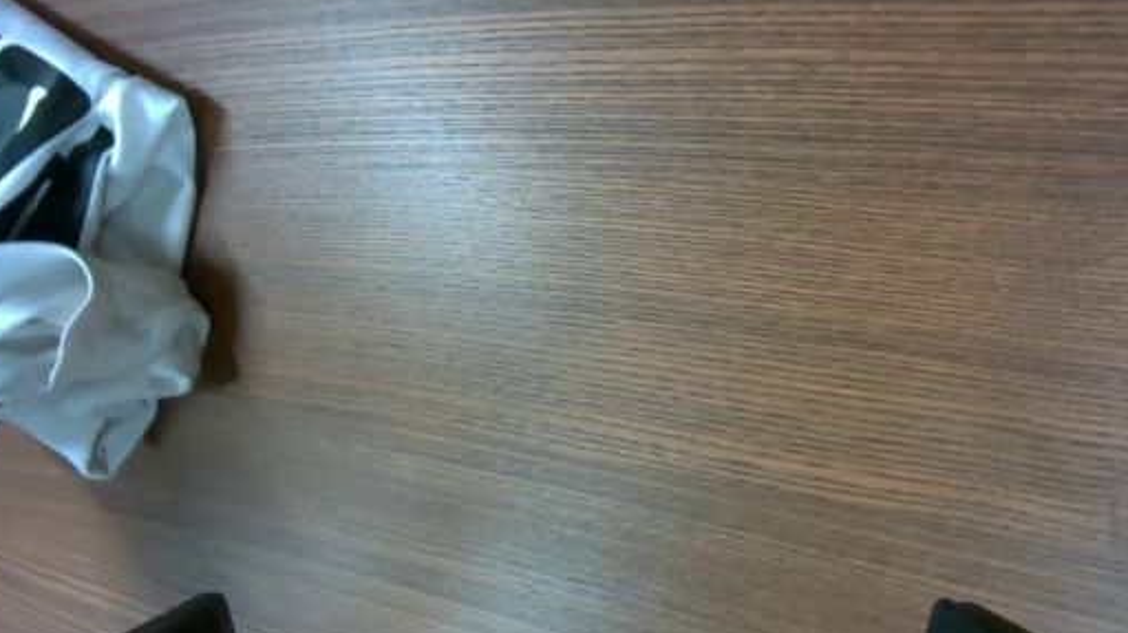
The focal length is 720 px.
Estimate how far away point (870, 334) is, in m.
0.223
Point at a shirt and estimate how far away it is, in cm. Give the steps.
Position in the image: (51, 331)
Endpoints: (54, 29), (54, 451)
Size in the image = 451 − 29 = 422 px
True size ≈ 18.6 cm
Distance from the camera = focal length × true size ÷ size in the image = 720 × 18.6 ÷ 422 = 31.7 cm
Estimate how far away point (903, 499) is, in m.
0.230
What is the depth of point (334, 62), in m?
0.270
